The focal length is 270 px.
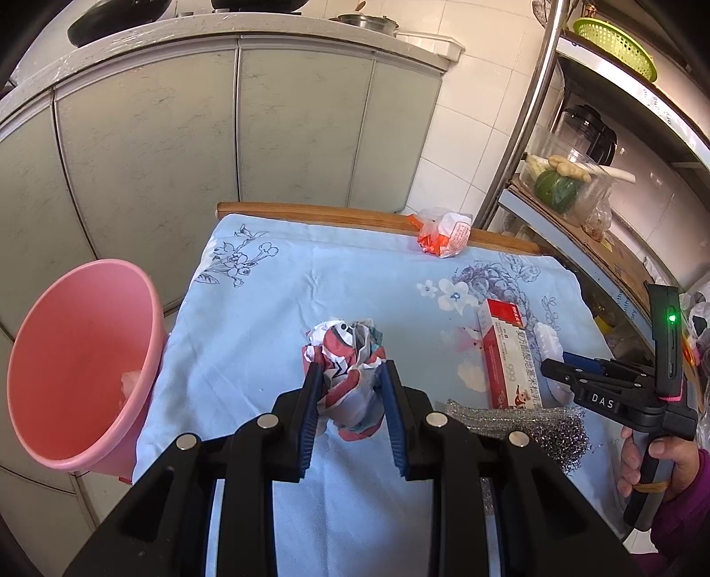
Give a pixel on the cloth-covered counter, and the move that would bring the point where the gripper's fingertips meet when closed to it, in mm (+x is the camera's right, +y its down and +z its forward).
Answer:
(275, 310), offset (-64, -27, 93)

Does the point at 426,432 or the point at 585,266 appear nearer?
the point at 426,432

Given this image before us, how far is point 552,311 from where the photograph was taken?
11.41 inches

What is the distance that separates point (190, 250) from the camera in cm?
62.1

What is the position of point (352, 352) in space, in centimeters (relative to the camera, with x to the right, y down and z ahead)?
(0.0, 2.3, 12.5)

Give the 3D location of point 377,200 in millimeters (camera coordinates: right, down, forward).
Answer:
(101, -410, 1053)

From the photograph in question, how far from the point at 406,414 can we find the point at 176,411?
15.7cm

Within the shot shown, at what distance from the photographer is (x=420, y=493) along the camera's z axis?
146 millimetres

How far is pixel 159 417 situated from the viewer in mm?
138

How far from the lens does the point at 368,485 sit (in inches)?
5.79

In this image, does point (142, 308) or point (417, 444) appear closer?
point (417, 444)

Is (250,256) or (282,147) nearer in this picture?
(250,256)

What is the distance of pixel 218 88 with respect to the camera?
38.6 cm

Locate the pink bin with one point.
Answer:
(75, 373)

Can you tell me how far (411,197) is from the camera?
117.5 centimetres

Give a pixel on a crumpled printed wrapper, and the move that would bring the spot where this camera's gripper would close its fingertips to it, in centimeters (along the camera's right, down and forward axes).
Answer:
[344, 358], offset (-0.4, -0.9, -0.7)

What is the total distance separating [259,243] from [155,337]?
0.467 ft

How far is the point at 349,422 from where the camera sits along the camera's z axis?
0.378 feet

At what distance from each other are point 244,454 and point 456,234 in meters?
0.286

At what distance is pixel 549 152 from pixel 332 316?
58.2 centimetres
